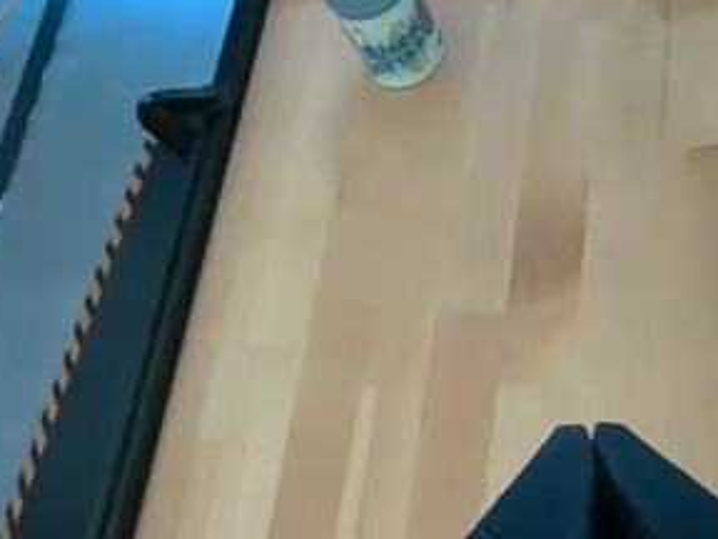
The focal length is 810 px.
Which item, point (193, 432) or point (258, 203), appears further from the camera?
point (258, 203)

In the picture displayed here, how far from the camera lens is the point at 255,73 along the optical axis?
70.4 centimetres

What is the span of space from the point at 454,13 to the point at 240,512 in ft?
1.337

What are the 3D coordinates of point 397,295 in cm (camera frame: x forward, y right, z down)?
(56.4, 2.8, 1.8)

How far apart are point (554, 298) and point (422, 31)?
0.722ft

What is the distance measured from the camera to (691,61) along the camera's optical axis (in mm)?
546

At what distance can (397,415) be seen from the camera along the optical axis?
1.730 ft

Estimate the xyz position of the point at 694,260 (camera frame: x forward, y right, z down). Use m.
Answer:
(0.487, 0.213, -0.006)

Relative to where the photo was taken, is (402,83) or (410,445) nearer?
(410,445)

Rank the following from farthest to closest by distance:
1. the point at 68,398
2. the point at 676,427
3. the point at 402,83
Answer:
1. the point at 68,398
2. the point at 402,83
3. the point at 676,427

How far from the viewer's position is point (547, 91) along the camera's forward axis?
584mm

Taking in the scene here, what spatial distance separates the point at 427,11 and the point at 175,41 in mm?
1610

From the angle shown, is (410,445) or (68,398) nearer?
(410,445)

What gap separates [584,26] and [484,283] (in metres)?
0.216

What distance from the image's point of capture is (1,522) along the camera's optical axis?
1694 mm

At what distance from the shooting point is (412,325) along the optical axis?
0.550 meters

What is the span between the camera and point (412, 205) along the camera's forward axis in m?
0.590

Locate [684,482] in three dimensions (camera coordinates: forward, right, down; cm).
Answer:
(8.0, 3.4, 2.3)

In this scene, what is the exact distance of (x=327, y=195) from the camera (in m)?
0.623

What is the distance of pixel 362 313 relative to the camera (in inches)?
22.44

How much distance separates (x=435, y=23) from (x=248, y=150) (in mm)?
179

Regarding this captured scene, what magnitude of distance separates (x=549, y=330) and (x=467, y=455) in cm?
9.6

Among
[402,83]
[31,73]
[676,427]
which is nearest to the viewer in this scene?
[676,427]
